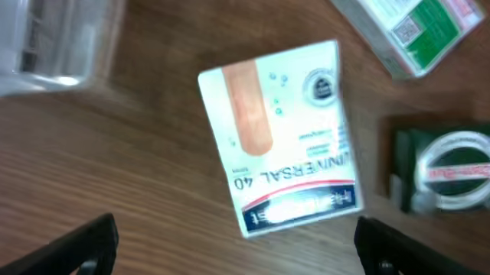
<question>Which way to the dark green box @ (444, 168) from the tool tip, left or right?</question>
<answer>right</answer>
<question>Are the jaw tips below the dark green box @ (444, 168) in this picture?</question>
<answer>yes</answer>
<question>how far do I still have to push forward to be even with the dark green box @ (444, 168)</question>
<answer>7.0 centimeters</answer>
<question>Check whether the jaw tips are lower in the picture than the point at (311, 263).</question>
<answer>no</answer>
